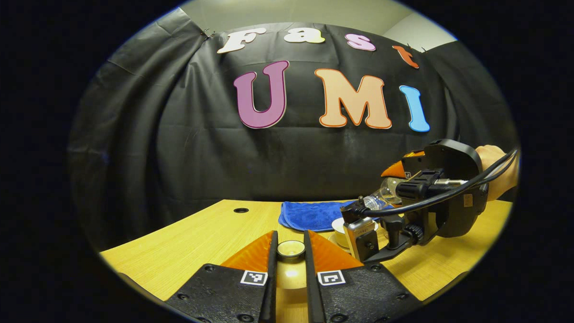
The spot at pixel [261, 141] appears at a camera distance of 61.4 centimeters.
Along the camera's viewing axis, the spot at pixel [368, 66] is 55.0 centimeters out.
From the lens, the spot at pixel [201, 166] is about 60.3 centimeters away.
